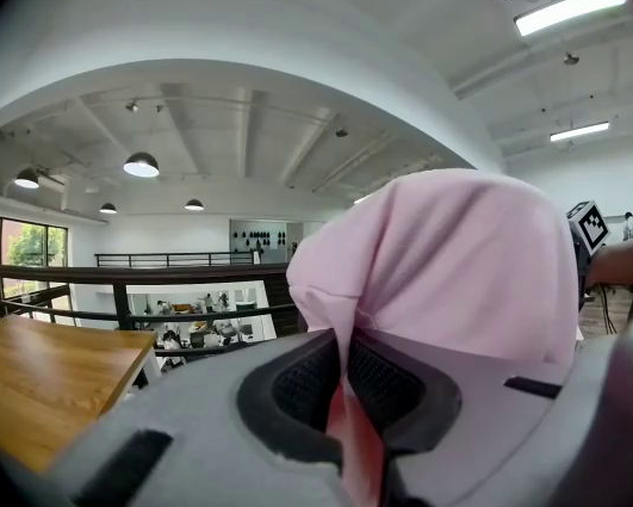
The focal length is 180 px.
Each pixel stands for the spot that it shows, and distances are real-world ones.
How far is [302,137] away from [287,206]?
301.4 cm

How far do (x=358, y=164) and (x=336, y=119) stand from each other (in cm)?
182.2

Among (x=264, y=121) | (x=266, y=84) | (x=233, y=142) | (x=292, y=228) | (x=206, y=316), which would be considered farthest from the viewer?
(x=292, y=228)

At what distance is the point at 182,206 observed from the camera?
5444 mm

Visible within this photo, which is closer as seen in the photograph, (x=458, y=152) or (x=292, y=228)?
(x=458, y=152)

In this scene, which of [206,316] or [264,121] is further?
[264,121]

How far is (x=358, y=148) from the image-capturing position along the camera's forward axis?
4.218 m

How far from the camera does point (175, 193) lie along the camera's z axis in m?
5.301

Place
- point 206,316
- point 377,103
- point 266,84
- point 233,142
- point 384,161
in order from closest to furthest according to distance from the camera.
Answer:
point 206,316 < point 266,84 < point 377,103 < point 233,142 < point 384,161

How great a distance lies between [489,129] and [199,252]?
9119 mm

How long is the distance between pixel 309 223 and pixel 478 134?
238.63 inches

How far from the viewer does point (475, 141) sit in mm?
1939

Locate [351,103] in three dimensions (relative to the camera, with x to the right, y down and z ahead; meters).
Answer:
(0.242, -1.186, 1.125)

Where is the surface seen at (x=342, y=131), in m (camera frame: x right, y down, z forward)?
(0.387, -1.995, 2.542)

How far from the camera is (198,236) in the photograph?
590.1 centimetres

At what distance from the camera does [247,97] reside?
8.403 feet

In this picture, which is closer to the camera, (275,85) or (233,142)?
(275,85)

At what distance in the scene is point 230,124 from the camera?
11.028ft

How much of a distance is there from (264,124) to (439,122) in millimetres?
3597

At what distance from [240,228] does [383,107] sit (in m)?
6.306

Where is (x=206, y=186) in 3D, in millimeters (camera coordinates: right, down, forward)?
(-3909, -2272, 5675)

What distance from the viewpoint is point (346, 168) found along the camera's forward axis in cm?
511.5

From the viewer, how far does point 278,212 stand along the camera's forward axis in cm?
664.9
